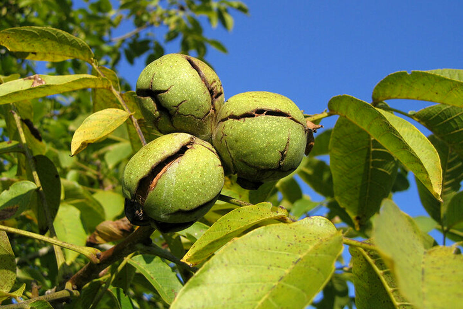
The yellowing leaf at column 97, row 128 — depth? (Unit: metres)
Looks like 0.31 m.

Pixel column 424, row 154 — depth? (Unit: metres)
Looks like 0.30 m.

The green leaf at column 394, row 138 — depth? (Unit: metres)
Looks like 0.31 m.

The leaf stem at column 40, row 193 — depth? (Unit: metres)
Looks like 0.37 m.

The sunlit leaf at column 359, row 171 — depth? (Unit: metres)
Looks like 0.39 m.

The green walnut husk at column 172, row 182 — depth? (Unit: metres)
Looks like 0.28 m.

